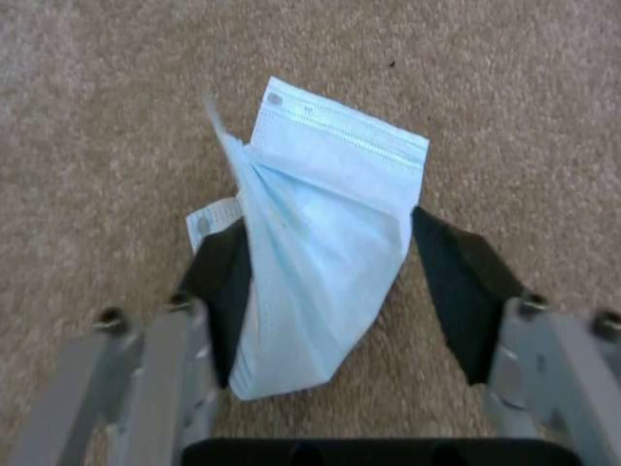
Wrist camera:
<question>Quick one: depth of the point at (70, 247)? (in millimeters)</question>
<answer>about 162 millimeters</answer>
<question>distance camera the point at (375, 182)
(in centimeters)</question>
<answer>about 16 centimeters</answer>
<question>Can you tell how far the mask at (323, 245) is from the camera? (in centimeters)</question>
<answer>about 14 centimeters</answer>
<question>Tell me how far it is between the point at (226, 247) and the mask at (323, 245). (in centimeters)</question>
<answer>about 5 centimeters</answer>
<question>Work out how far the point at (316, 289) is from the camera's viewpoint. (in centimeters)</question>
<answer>about 14 centimeters</answer>
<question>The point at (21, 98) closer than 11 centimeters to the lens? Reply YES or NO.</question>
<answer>NO</answer>
